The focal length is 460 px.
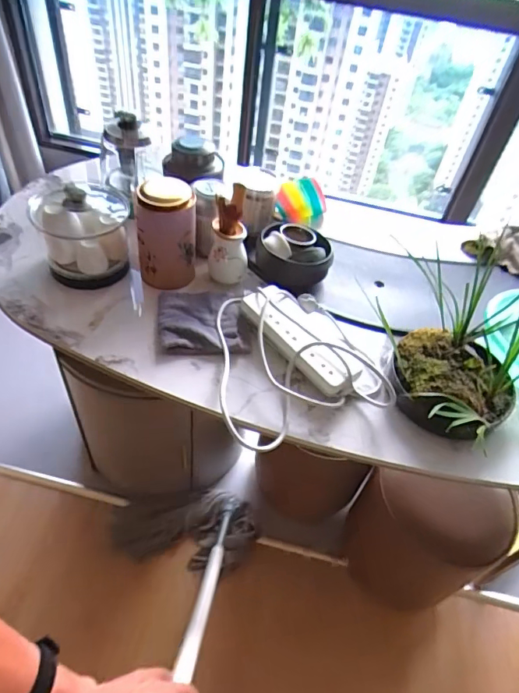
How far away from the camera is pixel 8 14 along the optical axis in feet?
4.688

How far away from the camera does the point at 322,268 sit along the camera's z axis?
0.842 metres

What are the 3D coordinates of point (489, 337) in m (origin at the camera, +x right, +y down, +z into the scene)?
(0.375, -0.015, 0.756)

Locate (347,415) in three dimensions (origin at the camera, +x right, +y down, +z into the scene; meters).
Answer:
(0.132, 0.103, 0.698)

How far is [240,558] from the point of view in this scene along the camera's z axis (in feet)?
3.938

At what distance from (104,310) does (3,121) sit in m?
1.390

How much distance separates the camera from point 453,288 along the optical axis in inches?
40.50

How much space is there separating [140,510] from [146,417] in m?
0.264

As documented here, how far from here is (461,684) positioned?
1113mm

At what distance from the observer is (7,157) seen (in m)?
1.795

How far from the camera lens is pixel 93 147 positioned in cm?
188.0

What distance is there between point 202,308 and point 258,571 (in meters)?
0.774

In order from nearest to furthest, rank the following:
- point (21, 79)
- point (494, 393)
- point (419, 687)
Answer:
point (494, 393)
point (419, 687)
point (21, 79)

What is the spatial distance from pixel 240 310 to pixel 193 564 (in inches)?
30.05

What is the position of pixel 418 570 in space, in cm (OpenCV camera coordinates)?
(40.1, 56.5, 116.4)

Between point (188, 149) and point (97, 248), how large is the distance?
0.262 m

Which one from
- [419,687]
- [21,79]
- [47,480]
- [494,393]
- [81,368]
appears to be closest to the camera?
[494,393]

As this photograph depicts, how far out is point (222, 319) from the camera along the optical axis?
0.785 metres

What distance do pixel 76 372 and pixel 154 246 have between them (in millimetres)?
329

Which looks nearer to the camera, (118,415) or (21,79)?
(118,415)

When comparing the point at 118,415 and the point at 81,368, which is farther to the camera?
the point at 118,415

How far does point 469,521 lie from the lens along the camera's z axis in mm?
946

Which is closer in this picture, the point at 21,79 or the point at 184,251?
the point at 184,251
